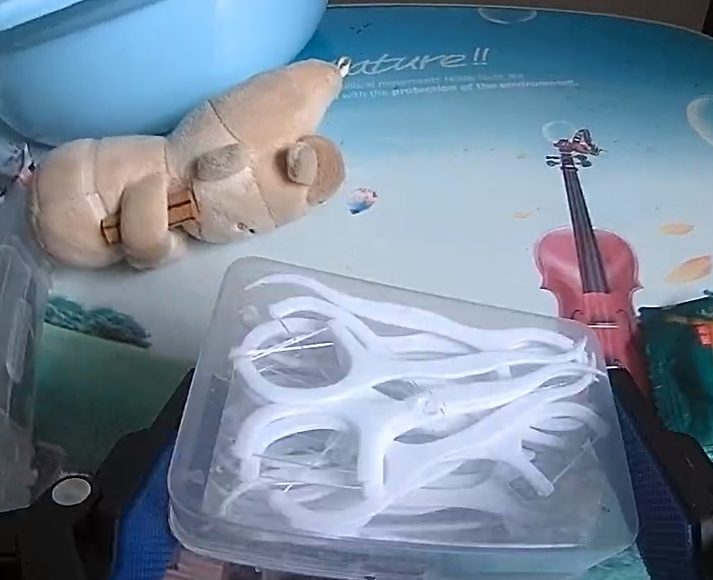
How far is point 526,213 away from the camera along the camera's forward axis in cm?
18.4

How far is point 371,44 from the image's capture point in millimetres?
262

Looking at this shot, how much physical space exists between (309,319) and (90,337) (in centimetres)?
10.8

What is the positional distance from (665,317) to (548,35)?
17.7 cm

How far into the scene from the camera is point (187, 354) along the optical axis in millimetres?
164

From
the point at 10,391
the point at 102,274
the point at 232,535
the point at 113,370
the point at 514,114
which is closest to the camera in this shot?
the point at 232,535

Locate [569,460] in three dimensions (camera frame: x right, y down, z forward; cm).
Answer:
(3.7, 3.1, 9.0)

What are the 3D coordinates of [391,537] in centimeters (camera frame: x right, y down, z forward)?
(0.5, 3.8, 8.0)

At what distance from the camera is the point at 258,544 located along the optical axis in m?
0.080

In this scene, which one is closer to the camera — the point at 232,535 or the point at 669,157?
the point at 232,535

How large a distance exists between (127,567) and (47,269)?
0.143 metres

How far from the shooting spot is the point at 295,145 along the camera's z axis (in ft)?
0.525

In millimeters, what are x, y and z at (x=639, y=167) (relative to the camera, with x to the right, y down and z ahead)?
(110, -46, 192)

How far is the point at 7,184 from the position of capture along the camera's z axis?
0.190 m

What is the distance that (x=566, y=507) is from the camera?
0.280 feet

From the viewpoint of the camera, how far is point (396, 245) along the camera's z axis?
18.2cm

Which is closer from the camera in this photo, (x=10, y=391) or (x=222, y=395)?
(x=222, y=395)

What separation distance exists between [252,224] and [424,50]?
14.4cm

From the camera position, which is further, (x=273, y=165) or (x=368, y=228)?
(x=368, y=228)

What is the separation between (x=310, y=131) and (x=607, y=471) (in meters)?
0.132

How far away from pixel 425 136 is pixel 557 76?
0.256ft

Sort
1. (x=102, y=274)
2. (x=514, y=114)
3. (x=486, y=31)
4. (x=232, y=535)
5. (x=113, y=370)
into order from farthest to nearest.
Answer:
(x=486, y=31), (x=514, y=114), (x=102, y=274), (x=113, y=370), (x=232, y=535)

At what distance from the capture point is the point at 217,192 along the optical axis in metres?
0.159
